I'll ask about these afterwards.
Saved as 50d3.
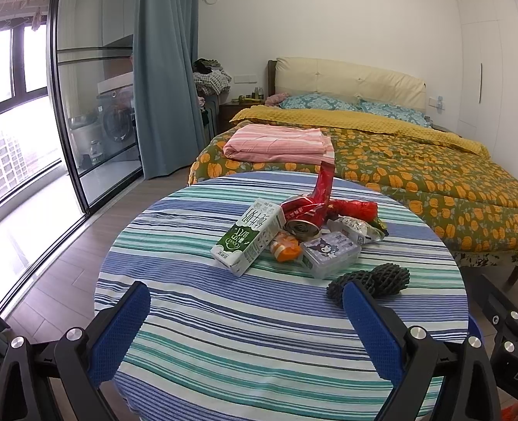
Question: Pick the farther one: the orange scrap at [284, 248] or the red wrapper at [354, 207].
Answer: The red wrapper.

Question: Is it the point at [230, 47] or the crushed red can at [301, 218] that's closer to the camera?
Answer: The crushed red can at [301, 218].

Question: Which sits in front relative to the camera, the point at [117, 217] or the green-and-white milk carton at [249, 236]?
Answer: The green-and-white milk carton at [249, 236].

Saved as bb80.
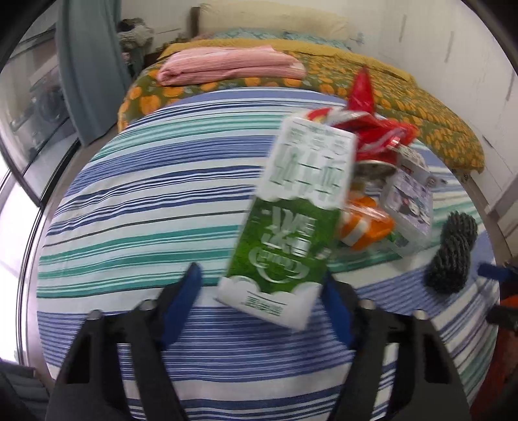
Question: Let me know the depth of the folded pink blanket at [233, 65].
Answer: 0.347 metres.

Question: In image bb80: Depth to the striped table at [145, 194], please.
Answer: 0.170 metres.

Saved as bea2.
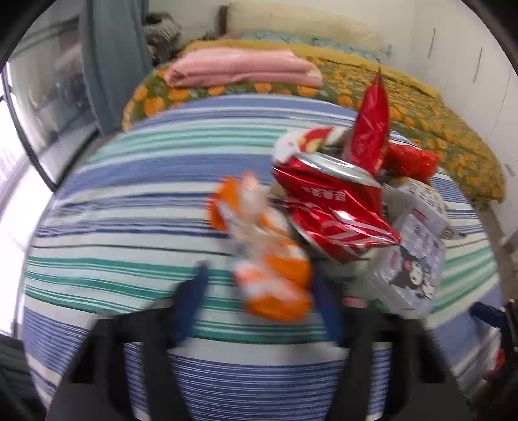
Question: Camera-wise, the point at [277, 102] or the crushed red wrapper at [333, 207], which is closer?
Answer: The crushed red wrapper at [333, 207].

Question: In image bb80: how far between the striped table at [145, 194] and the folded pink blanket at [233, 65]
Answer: 0.368 metres.

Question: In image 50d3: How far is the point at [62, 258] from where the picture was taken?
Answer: 0.998 metres.

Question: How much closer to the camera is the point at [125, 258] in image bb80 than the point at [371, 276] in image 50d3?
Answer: 0.157 metres.

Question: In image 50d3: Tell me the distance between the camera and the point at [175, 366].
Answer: 0.208 metres.

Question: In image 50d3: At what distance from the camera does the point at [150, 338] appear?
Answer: 0.234 metres.

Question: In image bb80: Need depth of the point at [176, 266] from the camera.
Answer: 0.131 metres.

